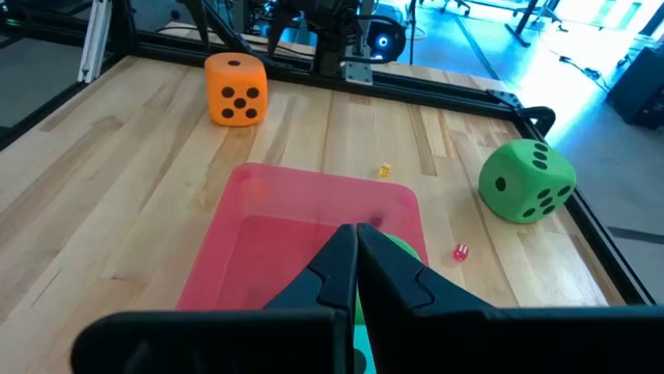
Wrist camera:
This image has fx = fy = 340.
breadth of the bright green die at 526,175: 104mm.
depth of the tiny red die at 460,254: 372mm.
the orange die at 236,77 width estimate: 80mm.
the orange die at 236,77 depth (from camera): 449mm.
